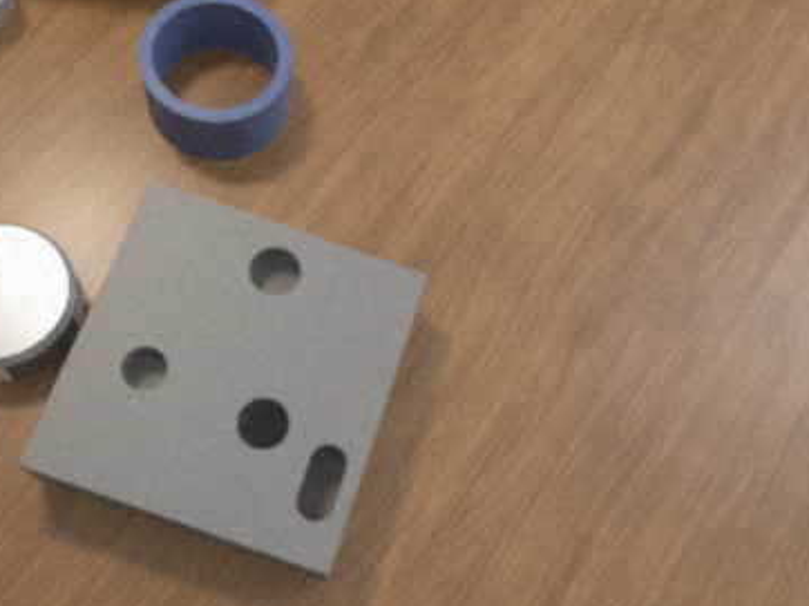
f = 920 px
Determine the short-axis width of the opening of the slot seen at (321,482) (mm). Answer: About 20 mm.
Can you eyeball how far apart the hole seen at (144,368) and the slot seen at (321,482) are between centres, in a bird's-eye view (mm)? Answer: About 110 mm.
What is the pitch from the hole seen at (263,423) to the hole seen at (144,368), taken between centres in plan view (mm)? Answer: About 69 mm.
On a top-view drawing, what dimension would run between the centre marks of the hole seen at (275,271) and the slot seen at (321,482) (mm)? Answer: About 118 mm.
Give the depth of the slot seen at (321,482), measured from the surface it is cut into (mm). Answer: About 29 mm.
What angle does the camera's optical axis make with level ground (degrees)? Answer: About 69 deg.
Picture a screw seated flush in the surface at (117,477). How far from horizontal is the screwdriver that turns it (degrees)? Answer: About 90 deg.
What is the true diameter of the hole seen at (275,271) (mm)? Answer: About 29 mm.
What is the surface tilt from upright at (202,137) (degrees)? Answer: About 0 deg.
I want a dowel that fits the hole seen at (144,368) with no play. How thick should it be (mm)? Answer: About 24 mm.
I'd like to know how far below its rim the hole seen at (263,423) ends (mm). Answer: About 43 mm.
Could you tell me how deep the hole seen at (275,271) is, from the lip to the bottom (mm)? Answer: About 19 mm.
